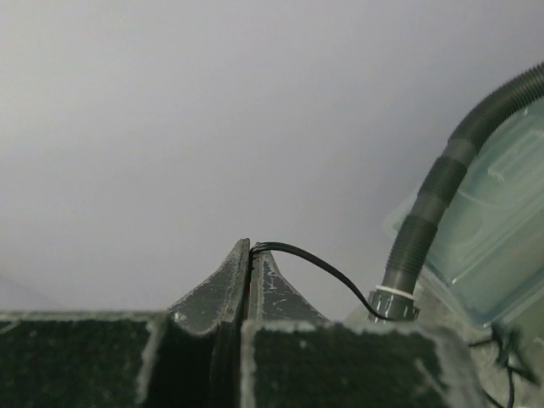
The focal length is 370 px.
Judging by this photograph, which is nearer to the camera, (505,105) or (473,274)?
(473,274)

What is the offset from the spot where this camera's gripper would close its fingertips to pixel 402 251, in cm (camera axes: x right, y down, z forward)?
(18.2, 4.5, 34.2)

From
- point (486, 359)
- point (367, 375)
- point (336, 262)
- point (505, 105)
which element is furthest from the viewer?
point (336, 262)

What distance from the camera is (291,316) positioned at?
77 mm

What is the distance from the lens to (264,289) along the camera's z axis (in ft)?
0.309

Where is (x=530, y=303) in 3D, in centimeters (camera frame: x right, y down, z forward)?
(34.0, 13.1, 47.8)

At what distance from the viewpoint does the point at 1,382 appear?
30 millimetres

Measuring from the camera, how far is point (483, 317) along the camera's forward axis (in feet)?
1.639

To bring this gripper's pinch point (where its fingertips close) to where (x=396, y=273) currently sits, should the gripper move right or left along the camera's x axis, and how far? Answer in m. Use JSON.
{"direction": "right", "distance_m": 0.171}

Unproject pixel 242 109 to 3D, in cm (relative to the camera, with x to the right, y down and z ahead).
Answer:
(-4.9, -15.8, 61.4)

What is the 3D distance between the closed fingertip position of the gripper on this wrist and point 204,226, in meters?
0.538

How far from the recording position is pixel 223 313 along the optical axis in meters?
0.079

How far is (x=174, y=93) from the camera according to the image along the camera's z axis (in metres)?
0.581

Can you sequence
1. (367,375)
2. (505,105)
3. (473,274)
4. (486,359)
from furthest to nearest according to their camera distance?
(486,359) → (505,105) → (473,274) → (367,375)

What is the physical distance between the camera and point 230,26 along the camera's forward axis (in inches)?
22.24

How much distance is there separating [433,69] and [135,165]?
55.6cm

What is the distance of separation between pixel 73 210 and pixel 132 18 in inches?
12.59

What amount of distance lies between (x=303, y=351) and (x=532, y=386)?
25.46 inches

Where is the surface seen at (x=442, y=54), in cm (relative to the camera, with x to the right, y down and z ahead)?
(30.9, -27.0, 66.3)

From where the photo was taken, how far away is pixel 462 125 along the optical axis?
0.538m

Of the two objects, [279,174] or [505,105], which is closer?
[505,105]

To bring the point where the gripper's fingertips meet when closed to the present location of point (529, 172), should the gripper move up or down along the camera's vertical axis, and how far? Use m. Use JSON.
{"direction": "up", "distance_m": 0.060}

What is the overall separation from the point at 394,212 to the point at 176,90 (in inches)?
15.91

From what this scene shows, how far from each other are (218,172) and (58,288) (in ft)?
1.172

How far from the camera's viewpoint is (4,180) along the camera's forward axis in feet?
1.869

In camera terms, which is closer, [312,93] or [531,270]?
[531,270]

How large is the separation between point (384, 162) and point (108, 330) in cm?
72.6
